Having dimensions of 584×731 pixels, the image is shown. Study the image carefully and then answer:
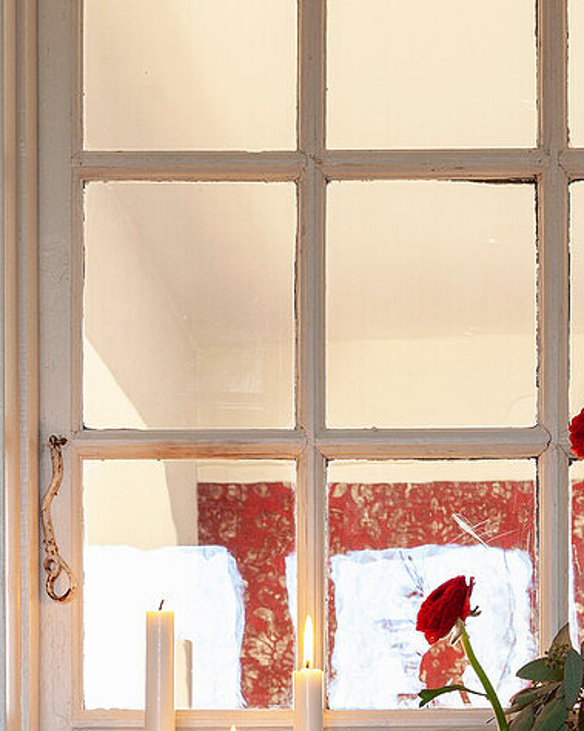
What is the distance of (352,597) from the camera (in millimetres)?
2192

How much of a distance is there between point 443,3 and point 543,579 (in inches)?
26.2

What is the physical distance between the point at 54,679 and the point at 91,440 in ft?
0.87

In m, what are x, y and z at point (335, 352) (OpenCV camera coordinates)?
(0.05, -0.01, 2.21)

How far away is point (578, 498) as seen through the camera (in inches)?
85.6

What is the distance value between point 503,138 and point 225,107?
0.32 meters

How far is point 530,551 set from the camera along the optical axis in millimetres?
2178

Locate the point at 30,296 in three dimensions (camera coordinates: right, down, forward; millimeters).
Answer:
(-289, -76, 2183)

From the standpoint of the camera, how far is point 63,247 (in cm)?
221

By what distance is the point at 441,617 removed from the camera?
2042mm

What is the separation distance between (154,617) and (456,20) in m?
0.76

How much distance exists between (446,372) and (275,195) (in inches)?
11.0

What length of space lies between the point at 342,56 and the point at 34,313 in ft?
1.50

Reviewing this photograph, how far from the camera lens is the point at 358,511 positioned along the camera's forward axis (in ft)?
7.21

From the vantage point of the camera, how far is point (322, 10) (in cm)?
223

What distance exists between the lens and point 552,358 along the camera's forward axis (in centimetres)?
218

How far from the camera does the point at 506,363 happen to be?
2194 mm

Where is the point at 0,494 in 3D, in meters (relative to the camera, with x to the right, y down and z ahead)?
(-0.30, 0.13, 2.03)
